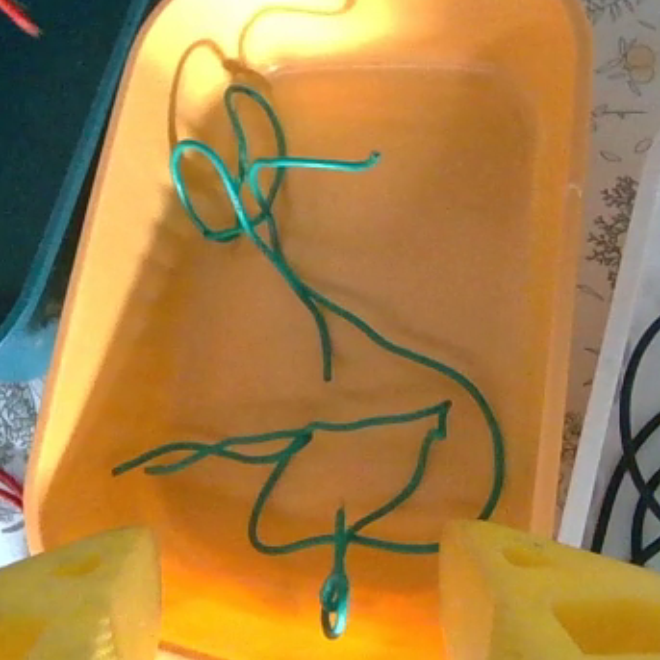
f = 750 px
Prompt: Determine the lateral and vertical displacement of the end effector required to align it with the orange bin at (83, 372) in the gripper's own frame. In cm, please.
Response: left: 7.2; down: 7.0

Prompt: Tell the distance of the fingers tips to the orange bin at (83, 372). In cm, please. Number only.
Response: 18.4

